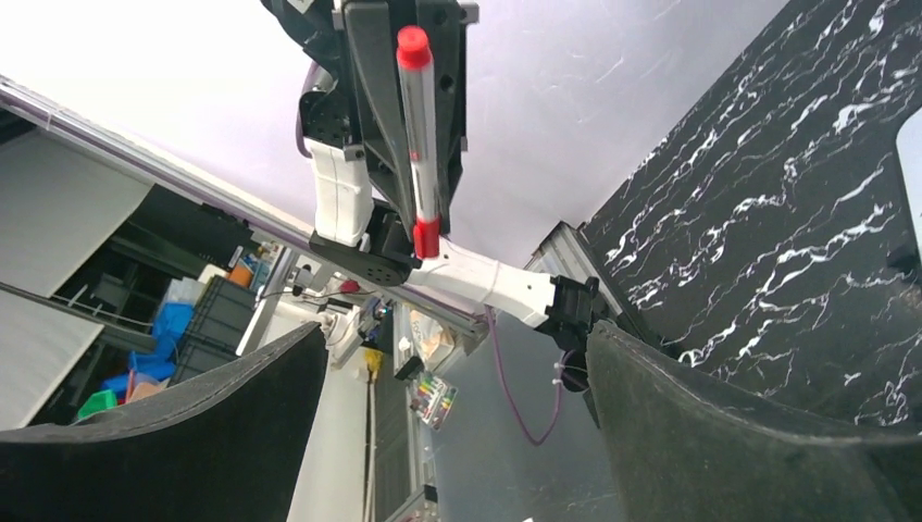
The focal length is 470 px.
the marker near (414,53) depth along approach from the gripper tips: 56mm
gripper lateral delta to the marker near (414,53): left 5mm
